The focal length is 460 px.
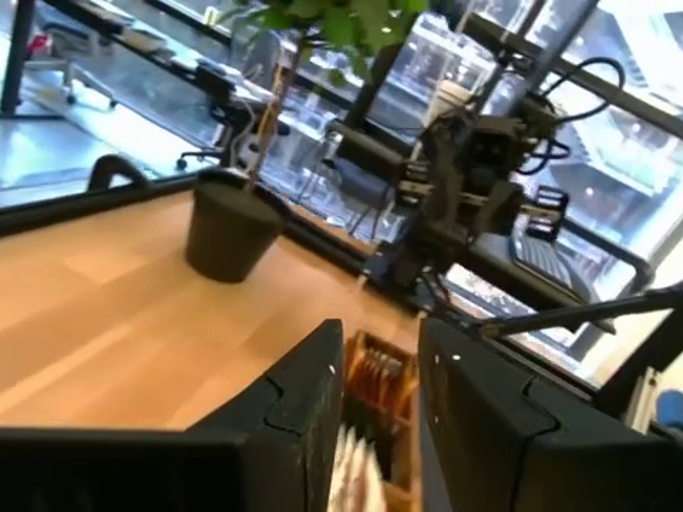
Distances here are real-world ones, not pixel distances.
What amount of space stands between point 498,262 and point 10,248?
0.928 m

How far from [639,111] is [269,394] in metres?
3.730

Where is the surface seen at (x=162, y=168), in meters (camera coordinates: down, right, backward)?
(-0.589, -1.206, -3.066)

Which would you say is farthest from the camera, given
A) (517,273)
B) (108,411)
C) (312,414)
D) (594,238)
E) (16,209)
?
(594,238)

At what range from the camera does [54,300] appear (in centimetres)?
38.0

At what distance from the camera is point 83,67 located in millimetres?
3535

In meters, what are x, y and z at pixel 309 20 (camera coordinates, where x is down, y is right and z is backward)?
(-0.207, -0.029, -0.404)

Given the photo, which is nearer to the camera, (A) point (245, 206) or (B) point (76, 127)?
(A) point (245, 206)

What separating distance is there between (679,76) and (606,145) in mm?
549

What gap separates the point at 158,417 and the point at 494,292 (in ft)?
2.934

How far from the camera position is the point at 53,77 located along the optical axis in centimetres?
345.8

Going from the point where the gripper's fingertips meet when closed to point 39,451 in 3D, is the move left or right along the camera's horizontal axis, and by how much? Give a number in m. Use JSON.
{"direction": "left", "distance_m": 0.029}

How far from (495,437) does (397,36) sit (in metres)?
0.431

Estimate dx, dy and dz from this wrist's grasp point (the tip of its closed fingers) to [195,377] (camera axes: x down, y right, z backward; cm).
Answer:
(8.4, -13.1, -27.7)

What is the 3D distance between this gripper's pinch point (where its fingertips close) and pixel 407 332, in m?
0.575

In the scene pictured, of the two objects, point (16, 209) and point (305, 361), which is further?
point (16, 209)

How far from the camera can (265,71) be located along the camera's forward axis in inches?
115.98

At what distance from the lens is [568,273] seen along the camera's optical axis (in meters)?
1.150

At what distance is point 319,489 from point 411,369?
1.304 ft

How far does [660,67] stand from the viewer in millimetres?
2968

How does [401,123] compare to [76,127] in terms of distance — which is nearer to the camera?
[401,123]

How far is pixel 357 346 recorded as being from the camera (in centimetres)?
41.9

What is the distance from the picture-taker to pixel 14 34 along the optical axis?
7.920 feet

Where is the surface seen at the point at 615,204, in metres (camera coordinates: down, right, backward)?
(-0.370, 1.955, -3.335)

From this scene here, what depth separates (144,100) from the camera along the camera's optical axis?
12.011 feet

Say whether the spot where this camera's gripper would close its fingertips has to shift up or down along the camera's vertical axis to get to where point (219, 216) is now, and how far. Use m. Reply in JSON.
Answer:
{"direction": "up", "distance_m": 0.062}

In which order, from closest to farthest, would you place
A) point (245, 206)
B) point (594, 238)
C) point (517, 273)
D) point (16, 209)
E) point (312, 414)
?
1. point (312, 414)
2. point (16, 209)
3. point (245, 206)
4. point (517, 273)
5. point (594, 238)
